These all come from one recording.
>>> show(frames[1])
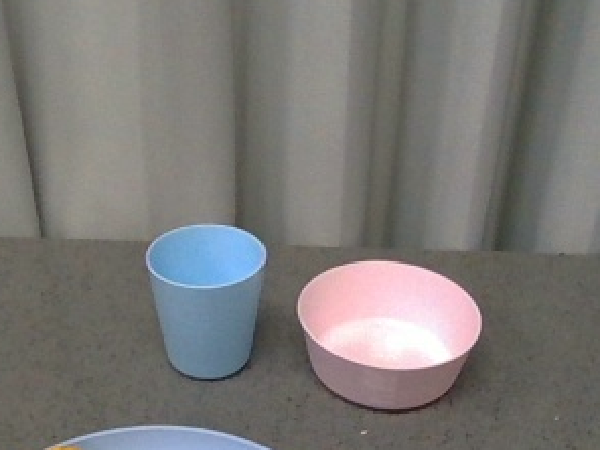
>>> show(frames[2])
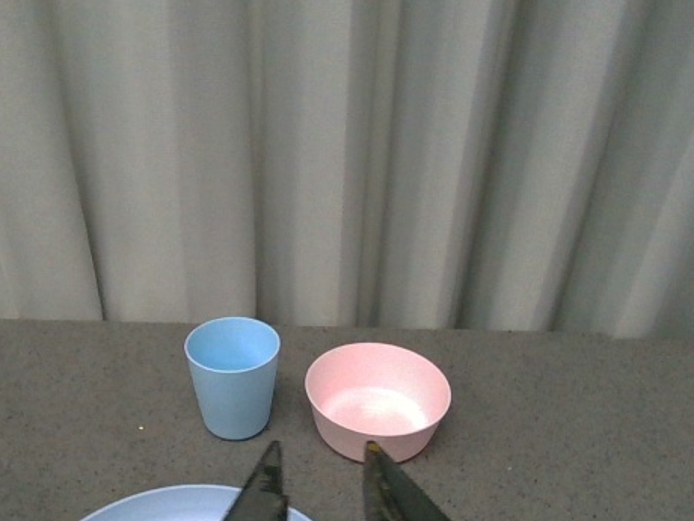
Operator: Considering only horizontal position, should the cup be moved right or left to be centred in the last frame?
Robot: right
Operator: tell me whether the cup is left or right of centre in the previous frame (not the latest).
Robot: left
